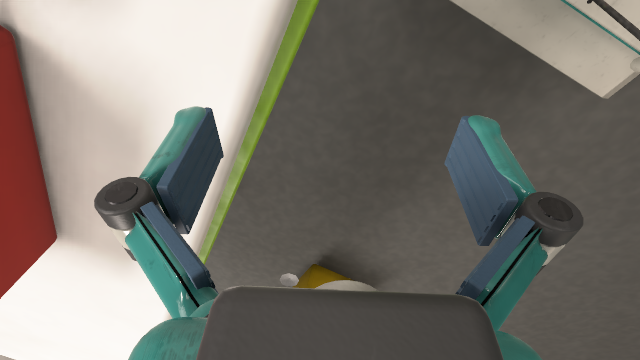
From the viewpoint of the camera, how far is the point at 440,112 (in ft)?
3.331

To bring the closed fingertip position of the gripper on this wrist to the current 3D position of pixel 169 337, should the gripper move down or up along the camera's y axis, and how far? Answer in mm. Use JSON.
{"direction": "down", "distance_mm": 44}

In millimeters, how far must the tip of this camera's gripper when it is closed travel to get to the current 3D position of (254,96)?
102

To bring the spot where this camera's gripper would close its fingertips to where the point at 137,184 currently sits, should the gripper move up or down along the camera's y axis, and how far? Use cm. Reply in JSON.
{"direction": "down", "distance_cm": 2.0}

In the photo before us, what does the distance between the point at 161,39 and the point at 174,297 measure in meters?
0.165

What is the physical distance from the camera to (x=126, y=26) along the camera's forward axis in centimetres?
18.7

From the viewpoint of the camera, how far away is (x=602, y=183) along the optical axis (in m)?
1.082

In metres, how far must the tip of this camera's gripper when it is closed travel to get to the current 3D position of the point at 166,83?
0.134

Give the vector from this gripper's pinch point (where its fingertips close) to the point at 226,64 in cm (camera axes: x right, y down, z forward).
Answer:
(-6.1, -4.9, 5.7)

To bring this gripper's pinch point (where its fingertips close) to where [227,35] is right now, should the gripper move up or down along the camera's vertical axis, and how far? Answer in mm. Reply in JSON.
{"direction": "up", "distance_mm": 61}

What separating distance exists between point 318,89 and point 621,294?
5.266 ft

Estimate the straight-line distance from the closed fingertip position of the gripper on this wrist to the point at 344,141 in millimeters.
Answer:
1028

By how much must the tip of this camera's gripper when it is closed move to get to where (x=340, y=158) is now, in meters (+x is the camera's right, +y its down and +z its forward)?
(0.070, -0.061, 1.072)

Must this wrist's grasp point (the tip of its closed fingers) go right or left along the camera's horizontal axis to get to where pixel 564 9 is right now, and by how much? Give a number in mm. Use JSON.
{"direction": "right", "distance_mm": 486}

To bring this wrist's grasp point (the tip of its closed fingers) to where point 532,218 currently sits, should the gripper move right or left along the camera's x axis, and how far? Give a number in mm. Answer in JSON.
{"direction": "right", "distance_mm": 52}

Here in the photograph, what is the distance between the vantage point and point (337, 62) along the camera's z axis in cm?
96.7

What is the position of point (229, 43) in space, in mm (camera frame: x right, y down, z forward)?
(-51, -77, 183)

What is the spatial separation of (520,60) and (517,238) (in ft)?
3.242

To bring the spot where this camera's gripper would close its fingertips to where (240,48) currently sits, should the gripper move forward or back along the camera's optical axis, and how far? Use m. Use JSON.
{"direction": "forward", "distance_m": 0.049}

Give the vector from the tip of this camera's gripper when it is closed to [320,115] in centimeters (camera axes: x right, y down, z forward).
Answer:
(-0.4, -19.9, 96.4)
